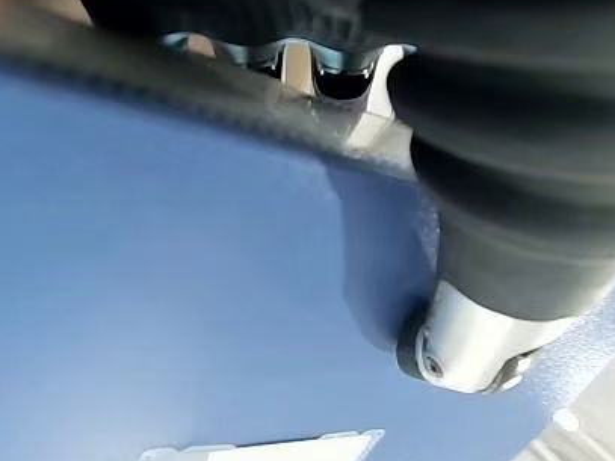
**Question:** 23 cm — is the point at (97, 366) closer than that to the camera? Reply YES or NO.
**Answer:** YES

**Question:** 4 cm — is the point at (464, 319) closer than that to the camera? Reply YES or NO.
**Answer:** NO

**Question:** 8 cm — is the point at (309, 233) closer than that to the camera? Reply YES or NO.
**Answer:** NO

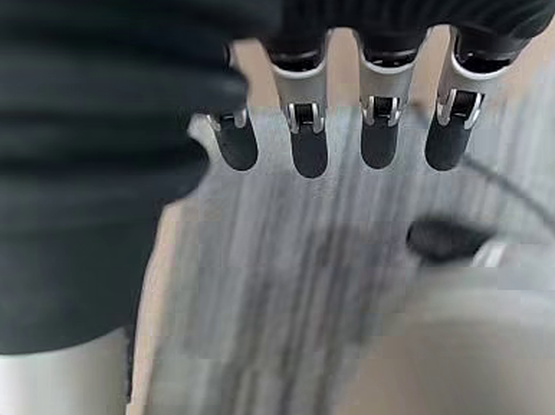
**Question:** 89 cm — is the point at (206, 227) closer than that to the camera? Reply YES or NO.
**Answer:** YES

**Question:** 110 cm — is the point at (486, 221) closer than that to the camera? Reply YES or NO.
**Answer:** YES

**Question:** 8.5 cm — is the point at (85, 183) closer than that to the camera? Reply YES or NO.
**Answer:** YES

